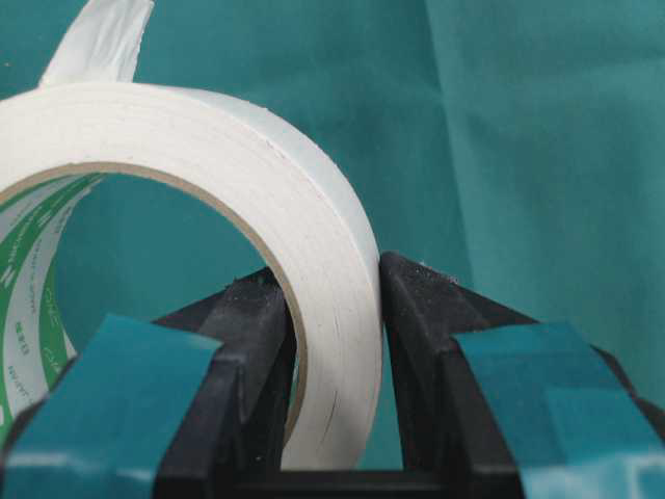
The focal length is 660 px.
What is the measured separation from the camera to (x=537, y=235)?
32.7 centimetres

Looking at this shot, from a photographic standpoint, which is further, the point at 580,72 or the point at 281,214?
the point at 580,72

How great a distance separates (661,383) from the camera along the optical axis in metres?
0.326

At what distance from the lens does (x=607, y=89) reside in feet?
1.058

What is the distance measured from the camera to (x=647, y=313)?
0.322 meters

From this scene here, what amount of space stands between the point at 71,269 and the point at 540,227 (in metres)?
0.237

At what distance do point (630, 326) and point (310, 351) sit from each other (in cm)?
25.0

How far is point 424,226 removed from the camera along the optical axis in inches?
12.97

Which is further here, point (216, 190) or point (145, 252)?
point (145, 252)

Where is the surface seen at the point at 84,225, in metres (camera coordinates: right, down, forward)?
(-0.120, -0.010, 0.335)

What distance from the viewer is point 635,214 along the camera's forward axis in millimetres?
321

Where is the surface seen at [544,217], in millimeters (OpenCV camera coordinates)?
(111, -14, 327)

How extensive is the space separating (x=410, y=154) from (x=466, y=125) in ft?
0.100

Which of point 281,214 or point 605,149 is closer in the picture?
point 281,214

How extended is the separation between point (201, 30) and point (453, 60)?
127 mm

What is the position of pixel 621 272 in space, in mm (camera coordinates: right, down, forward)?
(147, 14, 323)

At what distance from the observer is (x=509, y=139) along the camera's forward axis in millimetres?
326

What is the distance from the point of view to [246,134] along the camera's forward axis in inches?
4.57

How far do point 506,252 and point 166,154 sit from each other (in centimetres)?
24.4

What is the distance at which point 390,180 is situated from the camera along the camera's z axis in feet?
1.080

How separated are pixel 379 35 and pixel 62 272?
20.0 cm
